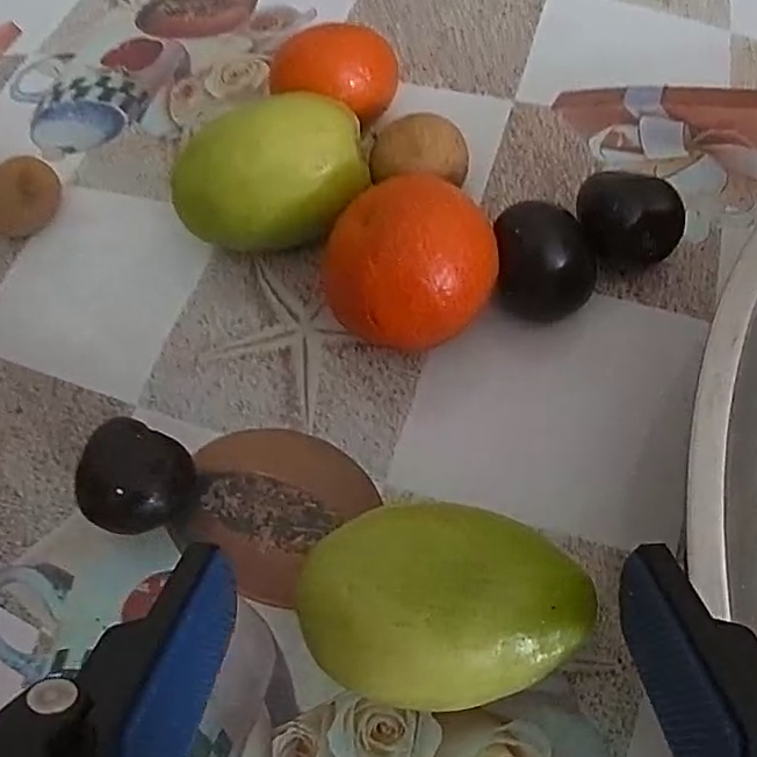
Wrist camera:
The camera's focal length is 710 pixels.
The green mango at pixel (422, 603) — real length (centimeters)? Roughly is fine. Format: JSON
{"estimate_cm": 5}
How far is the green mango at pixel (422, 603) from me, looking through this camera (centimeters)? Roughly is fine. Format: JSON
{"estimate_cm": 11}
